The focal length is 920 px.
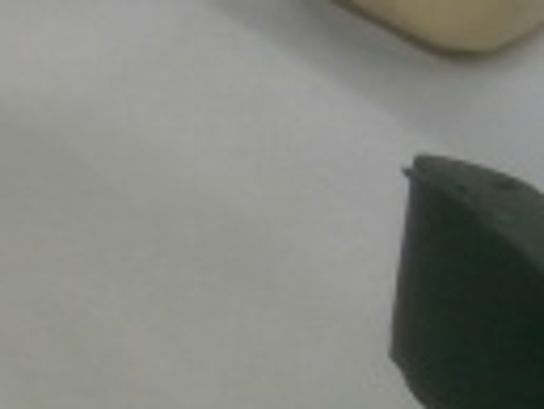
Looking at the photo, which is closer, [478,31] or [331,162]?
[331,162]

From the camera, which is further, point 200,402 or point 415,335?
point 200,402

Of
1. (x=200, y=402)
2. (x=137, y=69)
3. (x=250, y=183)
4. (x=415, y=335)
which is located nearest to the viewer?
(x=415, y=335)

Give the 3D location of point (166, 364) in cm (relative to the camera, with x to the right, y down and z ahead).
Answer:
(-2.4, 3.5, 20.4)

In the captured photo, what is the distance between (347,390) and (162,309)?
0.04 meters

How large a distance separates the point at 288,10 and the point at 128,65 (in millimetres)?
64

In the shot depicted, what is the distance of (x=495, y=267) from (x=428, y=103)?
7.97 inches

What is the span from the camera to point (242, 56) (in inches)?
11.34

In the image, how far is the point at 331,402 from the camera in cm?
20.7

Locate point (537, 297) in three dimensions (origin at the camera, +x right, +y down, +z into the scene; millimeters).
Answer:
(22, 8, 85)

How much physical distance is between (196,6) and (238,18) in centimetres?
1.5

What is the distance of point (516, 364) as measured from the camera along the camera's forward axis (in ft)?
0.29

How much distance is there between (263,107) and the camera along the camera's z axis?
273 millimetres

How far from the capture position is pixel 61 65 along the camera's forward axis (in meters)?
0.27

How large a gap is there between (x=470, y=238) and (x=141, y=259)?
0.457 ft

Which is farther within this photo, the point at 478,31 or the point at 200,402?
the point at 478,31

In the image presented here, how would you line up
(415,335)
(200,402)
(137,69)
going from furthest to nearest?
(137,69), (200,402), (415,335)

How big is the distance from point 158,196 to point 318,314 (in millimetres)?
51

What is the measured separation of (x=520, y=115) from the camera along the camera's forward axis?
0.956 feet

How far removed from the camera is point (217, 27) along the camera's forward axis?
297 mm

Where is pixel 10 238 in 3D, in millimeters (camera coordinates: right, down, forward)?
(-64, 9, 220)

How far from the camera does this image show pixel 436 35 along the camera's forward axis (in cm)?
29.8

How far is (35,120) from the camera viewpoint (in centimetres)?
25.2
